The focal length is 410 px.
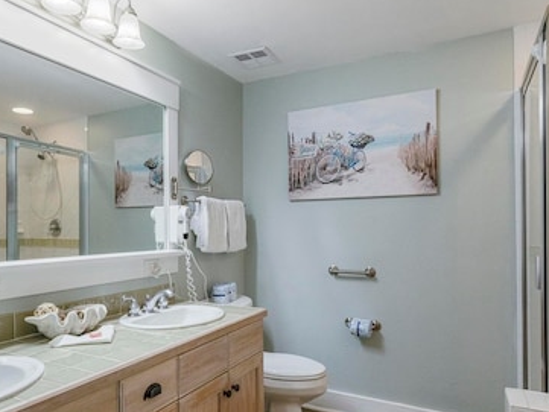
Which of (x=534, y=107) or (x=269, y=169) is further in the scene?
(x=269, y=169)

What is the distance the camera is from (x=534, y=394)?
1688 mm

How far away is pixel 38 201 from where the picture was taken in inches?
61.1

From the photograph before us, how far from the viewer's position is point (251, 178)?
121 inches

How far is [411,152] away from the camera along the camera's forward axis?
2.64 metres

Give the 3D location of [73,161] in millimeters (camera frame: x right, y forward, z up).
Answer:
(-909, 1726, 199)

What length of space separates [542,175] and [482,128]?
0.68m

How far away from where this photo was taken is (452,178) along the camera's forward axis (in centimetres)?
258

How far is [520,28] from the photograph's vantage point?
2.44 meters

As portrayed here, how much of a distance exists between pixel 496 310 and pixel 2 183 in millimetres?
2566

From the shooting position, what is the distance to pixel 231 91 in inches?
117

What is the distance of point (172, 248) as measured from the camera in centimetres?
223

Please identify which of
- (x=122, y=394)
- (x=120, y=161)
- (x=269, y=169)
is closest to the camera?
(x=122, y=394)

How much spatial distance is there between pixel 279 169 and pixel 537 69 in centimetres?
152

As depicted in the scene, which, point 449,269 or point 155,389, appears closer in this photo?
point 155,389

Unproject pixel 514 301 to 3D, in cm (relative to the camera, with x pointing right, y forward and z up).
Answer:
(127, 243, -53)

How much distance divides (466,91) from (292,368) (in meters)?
1.89

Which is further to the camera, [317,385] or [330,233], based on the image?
[330,233]

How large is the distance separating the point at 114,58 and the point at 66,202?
0.73 meters

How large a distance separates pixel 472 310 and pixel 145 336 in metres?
1.90

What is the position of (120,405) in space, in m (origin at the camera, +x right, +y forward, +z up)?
(-0.47, 1.16, -0.60)

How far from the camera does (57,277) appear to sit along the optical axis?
151 centimetres

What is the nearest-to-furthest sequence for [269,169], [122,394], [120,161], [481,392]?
[122,394], [120,161], [481,392], [269,169]
